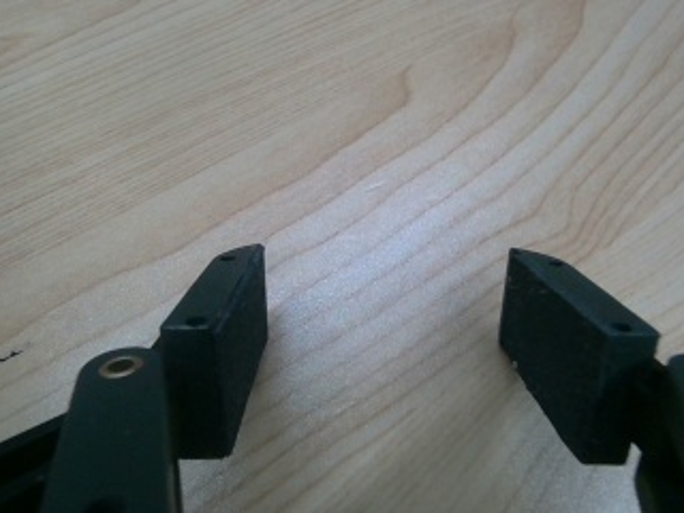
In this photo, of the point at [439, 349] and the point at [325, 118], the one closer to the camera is the point at [439, 349].
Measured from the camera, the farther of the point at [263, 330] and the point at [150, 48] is the point at [150, 48].
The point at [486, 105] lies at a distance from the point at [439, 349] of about 0.08 metres.
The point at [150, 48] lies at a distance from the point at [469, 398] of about 0.15 metres.
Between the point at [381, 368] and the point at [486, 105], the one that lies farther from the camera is the point at [486, 105].
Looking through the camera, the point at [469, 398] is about 0.10 metres away.
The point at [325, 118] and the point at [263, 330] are 0.07 metres apart.
